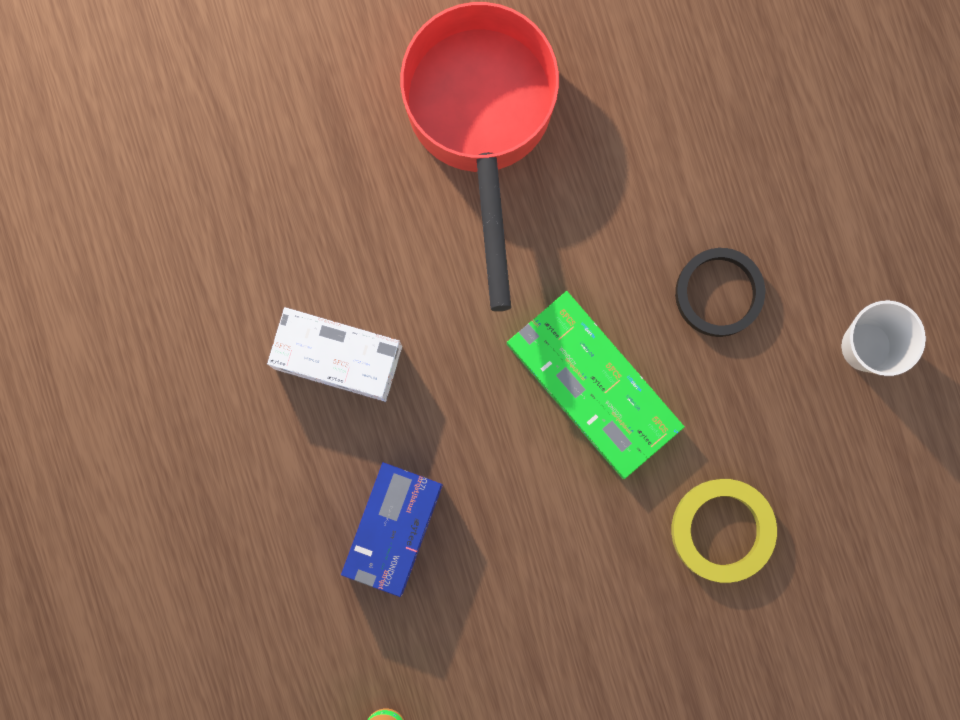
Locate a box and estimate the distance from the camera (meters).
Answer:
[595, 385], 1.944 meters

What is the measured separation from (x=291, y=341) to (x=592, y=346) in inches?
12.91

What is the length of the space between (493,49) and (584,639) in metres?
0.666

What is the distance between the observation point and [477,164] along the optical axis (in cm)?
190.8

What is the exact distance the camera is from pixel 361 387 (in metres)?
1.901

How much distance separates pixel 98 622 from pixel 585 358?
0.609m

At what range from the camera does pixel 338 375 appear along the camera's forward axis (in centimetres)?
190.2

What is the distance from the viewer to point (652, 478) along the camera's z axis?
1968 mm

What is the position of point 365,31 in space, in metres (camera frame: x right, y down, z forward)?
(-0.129, -0.371, 2.008)

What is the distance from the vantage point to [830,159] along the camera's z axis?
199.7cm

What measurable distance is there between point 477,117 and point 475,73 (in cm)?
5.0

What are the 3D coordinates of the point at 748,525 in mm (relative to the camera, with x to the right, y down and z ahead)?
(297, 183, 1964)

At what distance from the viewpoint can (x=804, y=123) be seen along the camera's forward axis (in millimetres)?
2000

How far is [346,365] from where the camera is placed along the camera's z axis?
6.244ft

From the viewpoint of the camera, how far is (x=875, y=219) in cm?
199.1
